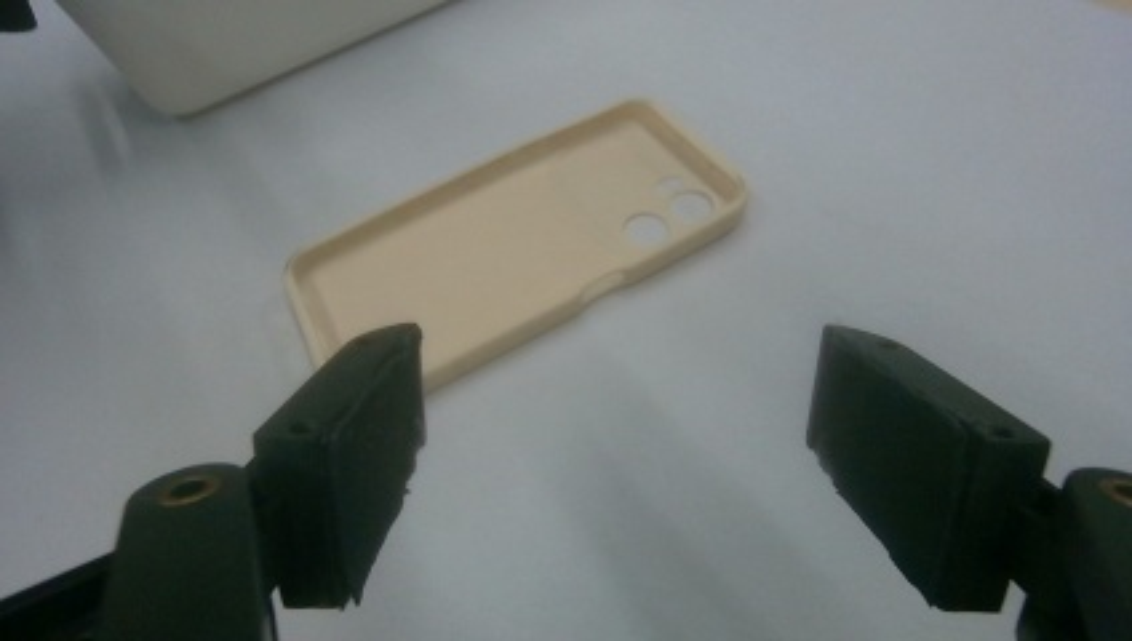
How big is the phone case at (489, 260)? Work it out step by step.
Real size ~ 17.2 cm
Endpoints: (308, 349), (711, 152)
Size in the image = sqrt((711 - 308)**2 + (349 - 152)**2) = 449 px
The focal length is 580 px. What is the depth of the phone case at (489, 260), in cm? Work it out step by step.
Depth = focal length * real size / size in the image = 580 * 17.2 / 449 = 22.2 cm
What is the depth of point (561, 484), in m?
0.173
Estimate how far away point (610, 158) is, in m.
0.246
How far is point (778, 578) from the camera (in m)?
0.153
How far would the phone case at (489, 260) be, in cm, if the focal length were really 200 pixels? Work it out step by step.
Depth = focal length * real size / size in the image = 200 * 17.2 / 449 = 7.7 cm
